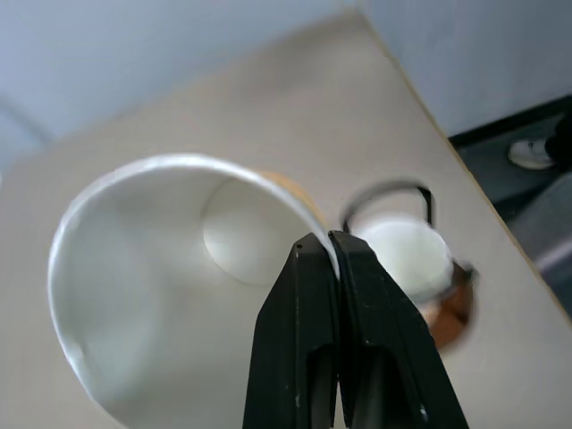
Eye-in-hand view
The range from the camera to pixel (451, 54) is 86 cm.
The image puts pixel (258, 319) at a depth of 7 cm.
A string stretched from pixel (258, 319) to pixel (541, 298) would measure 32 cm.
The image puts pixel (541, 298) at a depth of 29 cm.
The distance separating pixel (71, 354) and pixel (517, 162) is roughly 120 cm.
